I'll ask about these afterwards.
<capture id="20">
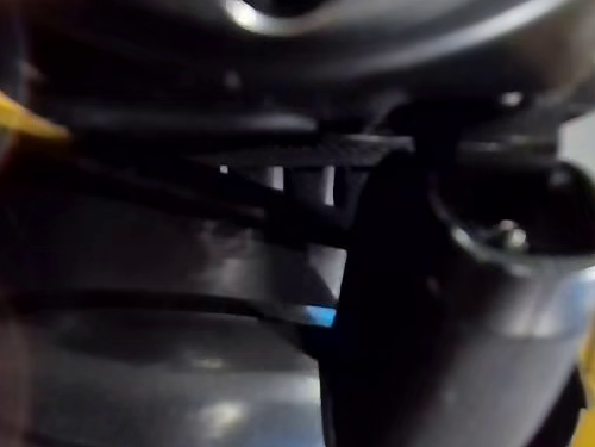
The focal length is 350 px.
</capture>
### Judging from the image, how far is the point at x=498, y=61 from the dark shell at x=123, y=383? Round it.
Approximately 11 cm.

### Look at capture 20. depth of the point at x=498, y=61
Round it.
Approximately 5 cm.

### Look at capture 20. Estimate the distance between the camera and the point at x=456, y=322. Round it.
Approximately 5 cm.

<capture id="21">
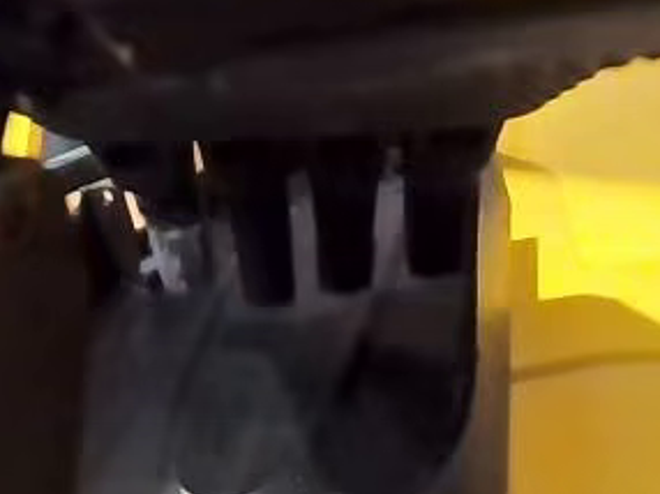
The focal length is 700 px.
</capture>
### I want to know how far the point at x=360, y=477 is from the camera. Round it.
Approximately 12 cm.

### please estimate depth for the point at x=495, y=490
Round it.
Approximately 11 cm.

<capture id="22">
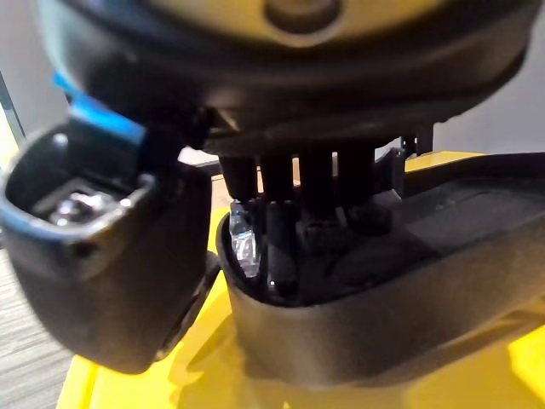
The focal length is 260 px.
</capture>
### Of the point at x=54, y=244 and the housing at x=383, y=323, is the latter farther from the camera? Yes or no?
Yes.

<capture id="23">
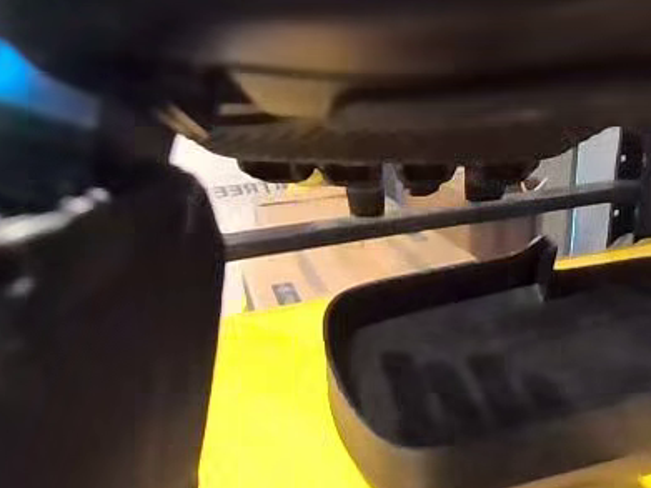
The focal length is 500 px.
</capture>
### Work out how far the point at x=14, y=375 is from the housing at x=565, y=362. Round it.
Approximately 30 cm.

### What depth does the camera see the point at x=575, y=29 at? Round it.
Approximately 5 cm.

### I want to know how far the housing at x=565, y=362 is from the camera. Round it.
Approximately 28 cm.

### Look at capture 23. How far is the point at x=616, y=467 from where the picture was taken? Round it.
Approximately 22 cm.

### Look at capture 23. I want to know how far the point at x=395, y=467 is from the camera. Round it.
Approximately 20 cm.

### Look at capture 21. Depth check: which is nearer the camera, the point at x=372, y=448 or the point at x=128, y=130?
The point at x=128, y=130.

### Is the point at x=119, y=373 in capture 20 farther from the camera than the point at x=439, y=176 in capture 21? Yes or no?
No.

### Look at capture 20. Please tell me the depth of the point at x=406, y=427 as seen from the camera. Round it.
Approximately 5 cm.

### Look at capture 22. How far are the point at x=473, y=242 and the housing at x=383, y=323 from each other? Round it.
Approximately 4 cm.

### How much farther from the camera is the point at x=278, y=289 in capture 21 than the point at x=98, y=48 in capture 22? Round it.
9 cm.

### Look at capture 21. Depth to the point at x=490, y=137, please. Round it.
Approximately 11 cm.

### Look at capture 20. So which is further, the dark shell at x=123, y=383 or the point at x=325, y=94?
The dark shell at x=123, y=383.

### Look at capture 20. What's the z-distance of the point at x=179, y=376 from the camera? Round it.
Approximately 10 cm.

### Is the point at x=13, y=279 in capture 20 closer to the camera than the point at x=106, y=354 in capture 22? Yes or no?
No.

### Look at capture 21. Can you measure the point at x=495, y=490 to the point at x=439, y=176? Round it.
Approximately 5 cm.

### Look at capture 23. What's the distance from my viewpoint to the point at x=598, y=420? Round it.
Approximately 20 cm.

